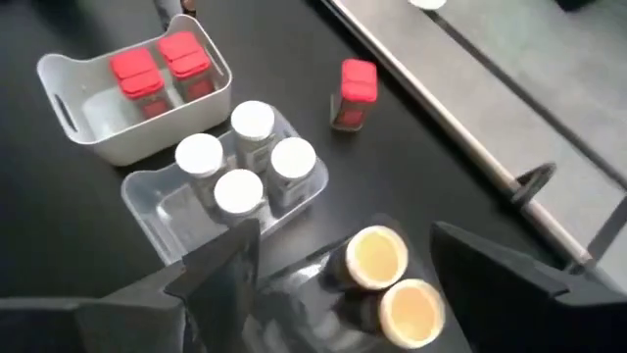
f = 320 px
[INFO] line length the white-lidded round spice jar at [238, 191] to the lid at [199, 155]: 58mm
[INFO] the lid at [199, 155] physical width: 48mm
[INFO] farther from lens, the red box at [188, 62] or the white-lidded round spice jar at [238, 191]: The red box
